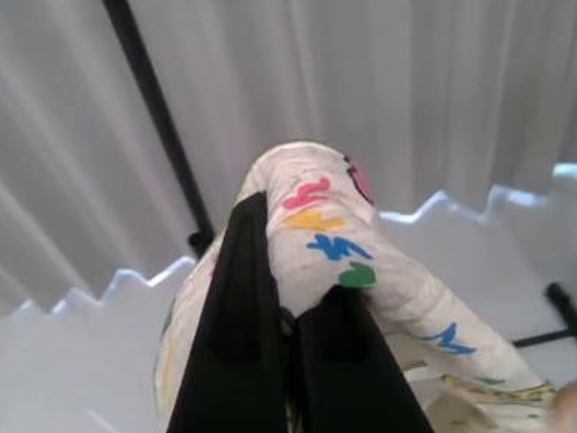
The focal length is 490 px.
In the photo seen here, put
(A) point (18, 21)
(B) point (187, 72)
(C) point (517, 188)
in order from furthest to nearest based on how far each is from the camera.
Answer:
(C) point (517, 188) → (B) point (187, 72) → (A) point (18, 21)

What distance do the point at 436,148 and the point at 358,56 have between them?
1.309 ft

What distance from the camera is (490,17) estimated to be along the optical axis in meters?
1.110

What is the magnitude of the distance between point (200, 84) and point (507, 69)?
2.343ft

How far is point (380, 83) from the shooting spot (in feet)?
3.968

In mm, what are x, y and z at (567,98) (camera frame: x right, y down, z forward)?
(681, -291, 1287)

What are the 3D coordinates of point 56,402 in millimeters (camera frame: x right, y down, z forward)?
(-671, 540, 1324)

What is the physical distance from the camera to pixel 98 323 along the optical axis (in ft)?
4.791

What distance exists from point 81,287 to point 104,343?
202mm

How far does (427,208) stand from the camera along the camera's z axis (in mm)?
1560

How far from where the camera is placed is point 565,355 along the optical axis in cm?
122.8

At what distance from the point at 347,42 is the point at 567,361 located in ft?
2.963

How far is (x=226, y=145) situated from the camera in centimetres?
126.2

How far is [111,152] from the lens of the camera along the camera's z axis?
3.958 ft

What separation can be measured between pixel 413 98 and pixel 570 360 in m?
0.722

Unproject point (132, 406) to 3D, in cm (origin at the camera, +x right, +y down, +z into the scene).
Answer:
(-42.8, 52.6, 128.9)

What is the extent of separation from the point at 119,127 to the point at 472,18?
2.755 feet

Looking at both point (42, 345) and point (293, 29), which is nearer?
point (293, 29)

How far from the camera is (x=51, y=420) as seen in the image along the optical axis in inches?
50.90

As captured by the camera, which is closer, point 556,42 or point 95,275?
point 556,42

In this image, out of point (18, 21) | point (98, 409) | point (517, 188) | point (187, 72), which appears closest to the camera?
point (18, 21)

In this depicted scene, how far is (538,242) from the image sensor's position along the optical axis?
1.443 metres
